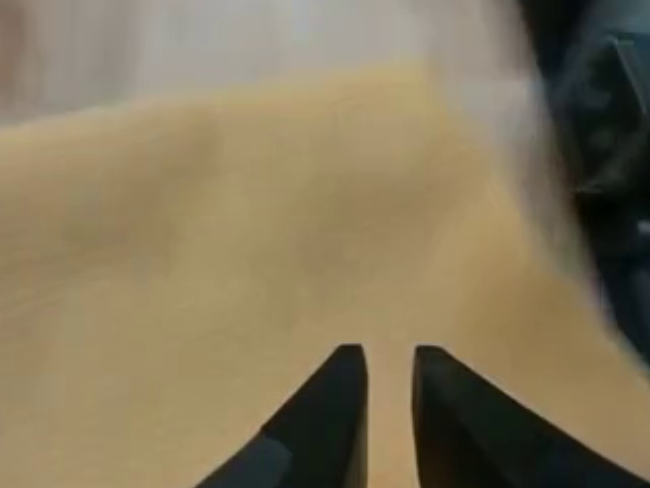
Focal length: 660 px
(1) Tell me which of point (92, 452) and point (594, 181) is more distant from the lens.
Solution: Point (594, 181).
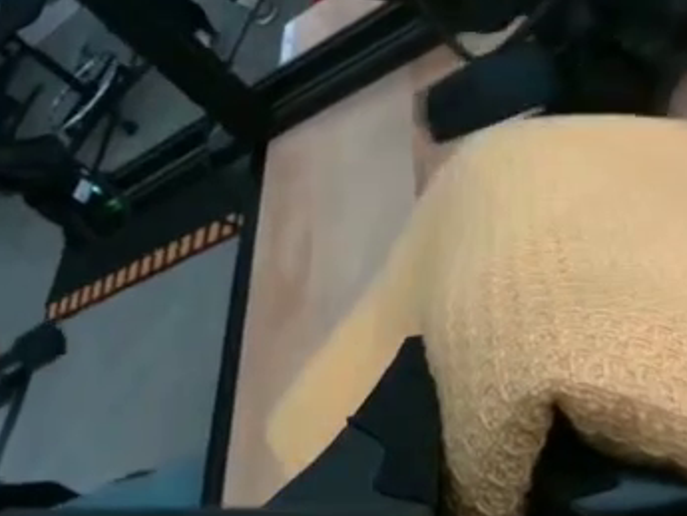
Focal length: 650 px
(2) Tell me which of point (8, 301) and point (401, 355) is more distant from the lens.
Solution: Point (8, 301).
